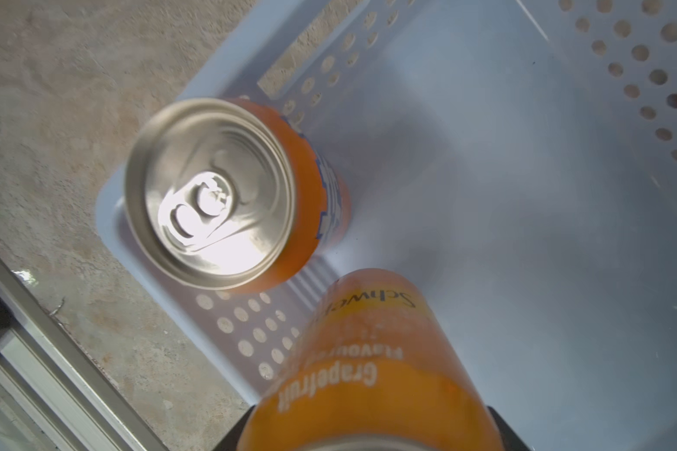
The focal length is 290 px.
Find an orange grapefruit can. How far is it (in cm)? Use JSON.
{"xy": [238, 201], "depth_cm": 9.1}
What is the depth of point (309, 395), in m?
0.061
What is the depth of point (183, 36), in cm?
19.9
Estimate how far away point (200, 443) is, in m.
0.232
